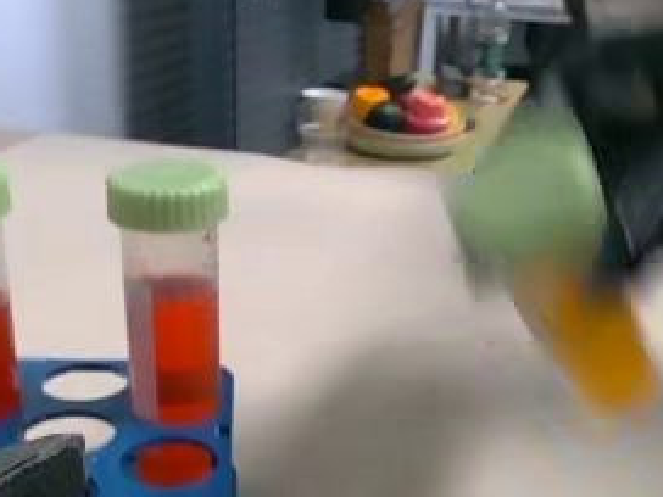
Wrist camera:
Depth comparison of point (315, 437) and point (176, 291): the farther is point (315, 437).
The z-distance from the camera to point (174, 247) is 27.6 cm.
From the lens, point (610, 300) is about 27.7 cm away.
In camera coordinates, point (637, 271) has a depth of 27.6 cm.
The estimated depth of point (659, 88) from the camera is 28.8 cm.
